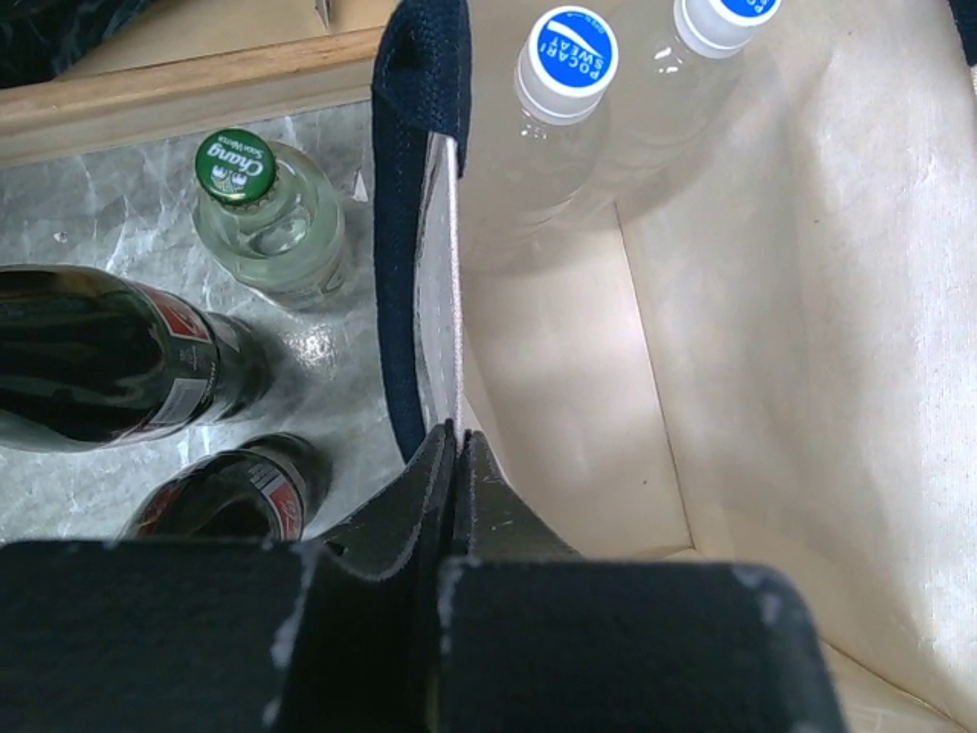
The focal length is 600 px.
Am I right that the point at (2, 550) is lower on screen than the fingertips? Yes
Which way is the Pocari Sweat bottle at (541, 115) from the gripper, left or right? Right
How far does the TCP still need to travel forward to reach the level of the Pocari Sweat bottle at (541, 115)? About 4.5 in
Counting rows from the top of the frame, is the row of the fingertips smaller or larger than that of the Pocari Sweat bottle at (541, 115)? Larger
